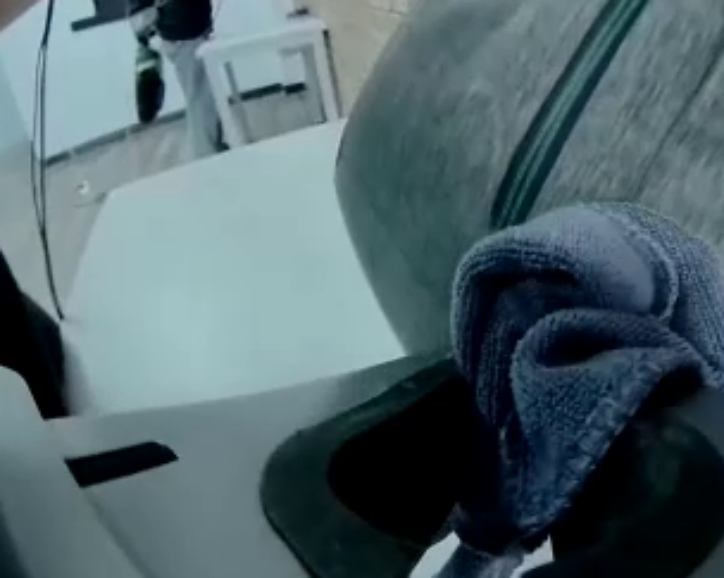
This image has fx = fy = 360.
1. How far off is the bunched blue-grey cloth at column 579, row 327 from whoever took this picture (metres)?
Its depth is about 0.071 metres.
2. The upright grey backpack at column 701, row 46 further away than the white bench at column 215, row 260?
nope
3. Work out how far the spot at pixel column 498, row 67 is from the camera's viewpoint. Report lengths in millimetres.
Estimated at 106 millimetres.
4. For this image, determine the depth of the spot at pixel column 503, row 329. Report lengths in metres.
0.088 metres, roughly.
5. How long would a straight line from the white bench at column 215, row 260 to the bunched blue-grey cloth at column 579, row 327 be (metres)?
~0.359 metres
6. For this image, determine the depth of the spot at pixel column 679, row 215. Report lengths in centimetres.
8.4 centimetres, roughly.
